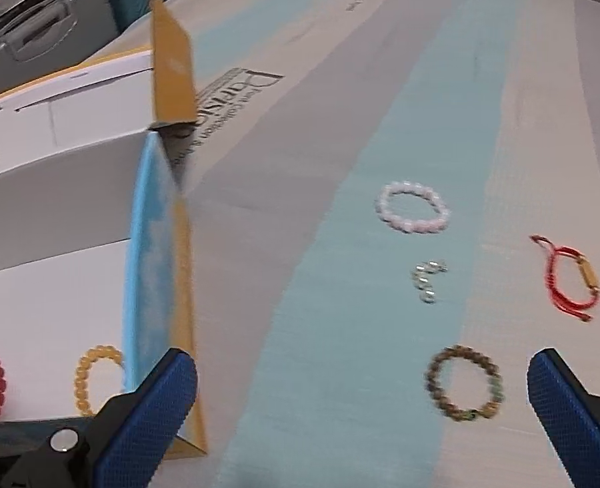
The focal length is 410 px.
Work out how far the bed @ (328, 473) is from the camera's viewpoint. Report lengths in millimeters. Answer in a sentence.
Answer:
Relative to the camera, the bed @ (328, 473) sits at a depth of 255 mm.
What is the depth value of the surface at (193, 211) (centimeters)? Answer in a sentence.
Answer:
Looking through the camera, the surface at (193, 211) is about 42.2 cm away.
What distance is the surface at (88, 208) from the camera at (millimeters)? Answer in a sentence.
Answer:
The distance between the lens and the surface at (88, 208) is 369 mm.
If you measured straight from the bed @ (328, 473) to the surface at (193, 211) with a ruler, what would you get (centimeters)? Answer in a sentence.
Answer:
From the bed @ (328, 473) to the surface at (193, 211) it is 28.5 cm.
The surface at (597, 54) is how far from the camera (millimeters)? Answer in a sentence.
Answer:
The estimated depth of the surface at (597, 54) from the camera is 622 mm.
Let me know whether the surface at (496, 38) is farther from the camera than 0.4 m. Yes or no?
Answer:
yes
